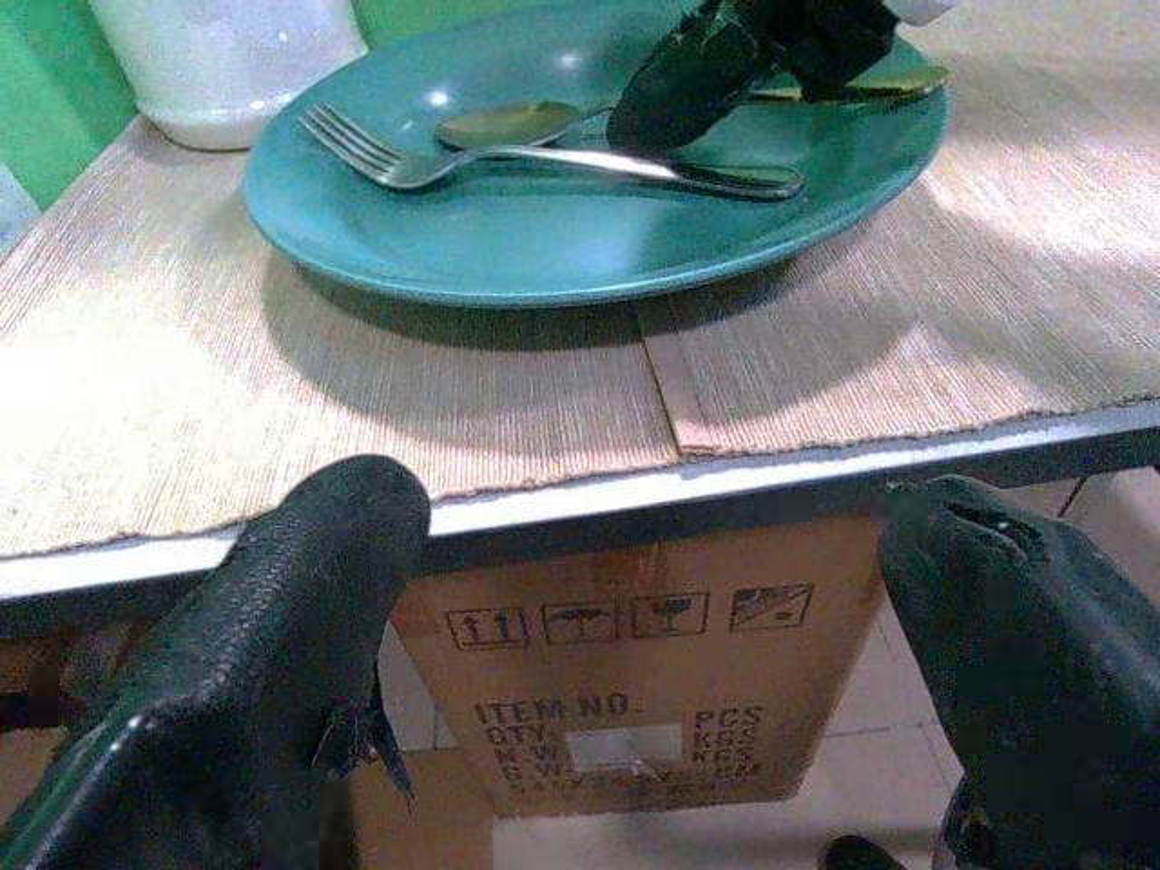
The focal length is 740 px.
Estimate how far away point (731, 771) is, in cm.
72.8
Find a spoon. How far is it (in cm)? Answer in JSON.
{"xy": [537, 122], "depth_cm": 29.1}
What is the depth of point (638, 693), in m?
0.549
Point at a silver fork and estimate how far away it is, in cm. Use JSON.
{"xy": [365, 153], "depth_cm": 28.1}
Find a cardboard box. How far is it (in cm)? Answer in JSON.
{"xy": [671, 675], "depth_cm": 52.6}
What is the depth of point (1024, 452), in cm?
18.4
